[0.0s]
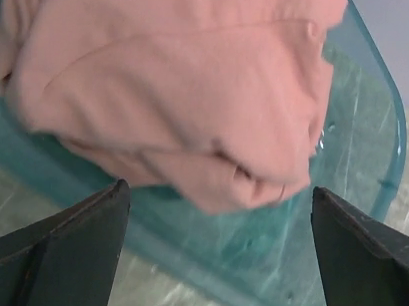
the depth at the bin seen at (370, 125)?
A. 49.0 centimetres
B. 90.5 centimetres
A.
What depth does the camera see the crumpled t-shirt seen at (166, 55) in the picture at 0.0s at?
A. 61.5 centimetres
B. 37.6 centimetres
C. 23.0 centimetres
C.
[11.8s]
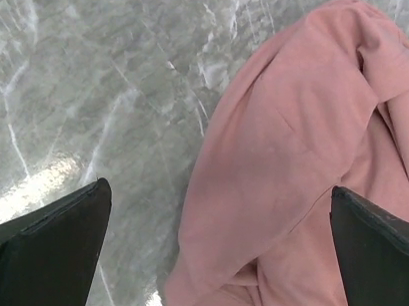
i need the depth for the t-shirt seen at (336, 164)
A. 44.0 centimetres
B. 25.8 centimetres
B.
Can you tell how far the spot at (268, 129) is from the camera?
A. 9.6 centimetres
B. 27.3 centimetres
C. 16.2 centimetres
B.
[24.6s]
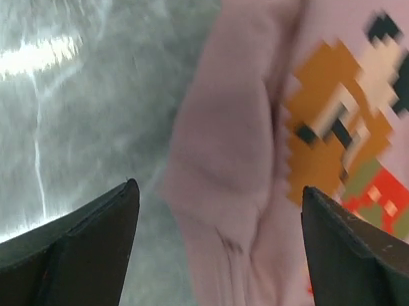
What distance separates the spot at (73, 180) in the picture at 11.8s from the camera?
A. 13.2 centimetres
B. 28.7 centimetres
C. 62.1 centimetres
B.
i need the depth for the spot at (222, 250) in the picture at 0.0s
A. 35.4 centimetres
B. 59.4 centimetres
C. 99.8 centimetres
A.
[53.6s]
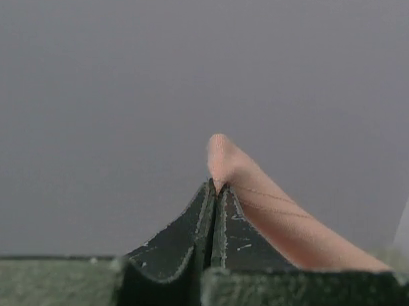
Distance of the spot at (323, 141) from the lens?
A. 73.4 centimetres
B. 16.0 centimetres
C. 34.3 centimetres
A.
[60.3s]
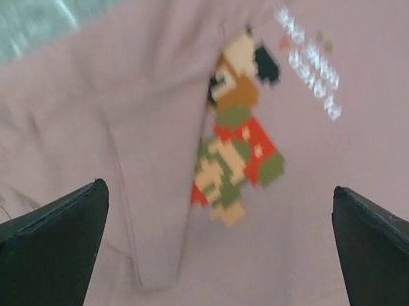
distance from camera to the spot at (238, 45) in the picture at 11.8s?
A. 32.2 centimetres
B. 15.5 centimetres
A.
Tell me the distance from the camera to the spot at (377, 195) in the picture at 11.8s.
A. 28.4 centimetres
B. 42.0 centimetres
A.
